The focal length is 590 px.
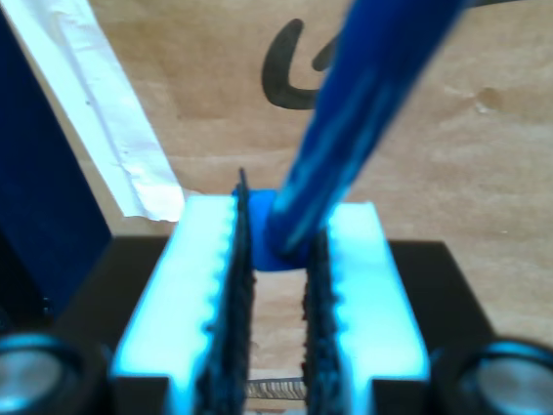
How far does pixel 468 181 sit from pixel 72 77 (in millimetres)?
228

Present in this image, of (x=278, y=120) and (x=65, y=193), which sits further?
(x=65, y=193)

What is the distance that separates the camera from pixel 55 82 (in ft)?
1.10

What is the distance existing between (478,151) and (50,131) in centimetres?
26.9

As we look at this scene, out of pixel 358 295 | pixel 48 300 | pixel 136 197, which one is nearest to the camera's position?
pixel 358 295

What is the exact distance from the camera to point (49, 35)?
12.40 inches

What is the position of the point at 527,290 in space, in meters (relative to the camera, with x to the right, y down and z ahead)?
(0.163, 0.054, 0.383)

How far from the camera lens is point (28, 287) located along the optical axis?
0.51 meters

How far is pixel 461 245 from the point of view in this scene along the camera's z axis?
0.37 meters

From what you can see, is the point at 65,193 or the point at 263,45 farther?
the point at 65,193

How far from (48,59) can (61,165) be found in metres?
0.11

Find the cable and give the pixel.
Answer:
[353, 109]

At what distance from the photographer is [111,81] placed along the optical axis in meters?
0.33

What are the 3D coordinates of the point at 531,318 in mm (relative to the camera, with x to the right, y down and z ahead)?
(172, 75, 397)

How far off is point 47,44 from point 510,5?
23.1 centimetres

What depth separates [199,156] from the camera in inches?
13.92

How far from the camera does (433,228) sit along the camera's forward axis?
1.201 ft

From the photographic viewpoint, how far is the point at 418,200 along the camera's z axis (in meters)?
0.35
